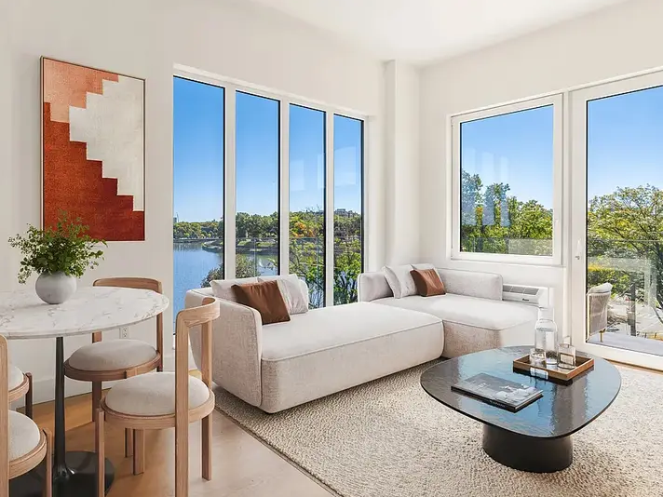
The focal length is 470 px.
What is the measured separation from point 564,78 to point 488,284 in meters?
1.93

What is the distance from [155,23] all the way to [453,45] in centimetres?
287

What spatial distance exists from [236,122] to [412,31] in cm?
180

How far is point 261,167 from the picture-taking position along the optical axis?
4.15m

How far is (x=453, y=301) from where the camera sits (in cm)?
434

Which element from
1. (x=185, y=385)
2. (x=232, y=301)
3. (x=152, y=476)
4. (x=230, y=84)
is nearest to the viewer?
(x=185, y=385)

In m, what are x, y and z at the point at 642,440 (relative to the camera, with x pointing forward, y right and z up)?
(2.65, 1.61, -1.00)

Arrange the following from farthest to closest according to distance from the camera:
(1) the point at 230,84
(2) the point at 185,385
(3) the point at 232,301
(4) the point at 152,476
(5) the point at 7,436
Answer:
(1) the point at 230,84
(3) the point at 232,301
(4) the point at 152,476
(2) the point at 185,385
(5) the point at 7,436

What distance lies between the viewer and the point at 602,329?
4221 millimetres

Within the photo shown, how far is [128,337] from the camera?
3.16 metres

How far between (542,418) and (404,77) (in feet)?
13.1

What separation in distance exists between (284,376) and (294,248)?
1896 mm

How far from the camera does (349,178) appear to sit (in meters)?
5.00

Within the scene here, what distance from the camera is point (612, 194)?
13.4 feet

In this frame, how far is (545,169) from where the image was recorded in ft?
14.8

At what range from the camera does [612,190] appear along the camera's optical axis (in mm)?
4096

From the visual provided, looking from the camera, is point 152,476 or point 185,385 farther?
point 152,476

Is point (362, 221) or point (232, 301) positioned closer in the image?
point (232, 301)

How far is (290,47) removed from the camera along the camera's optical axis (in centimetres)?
412

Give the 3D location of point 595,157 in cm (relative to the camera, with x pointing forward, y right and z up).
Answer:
(419, 223, 78)

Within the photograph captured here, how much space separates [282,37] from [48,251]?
298cm

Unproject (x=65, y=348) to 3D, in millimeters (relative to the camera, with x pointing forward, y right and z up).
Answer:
(2851, -1689, -634)

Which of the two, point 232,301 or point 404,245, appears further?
point 404,245
